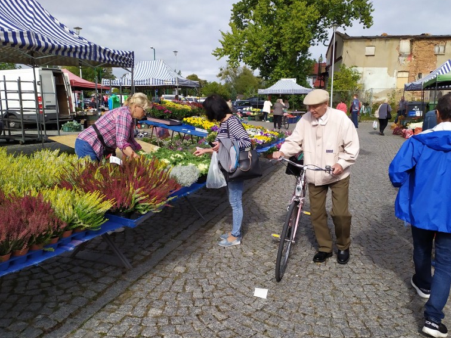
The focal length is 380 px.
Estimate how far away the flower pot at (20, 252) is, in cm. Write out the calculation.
Edges: (12, 254), (28, 249)
Actual size ≈ 11.8 cm
Size in the image = √((28 - 12)² + (254 - 249)²) = 17 px
Distance from the camera = focal length × actual size / size in the image = 380 × 11.8 / 17 = 263.8 cm
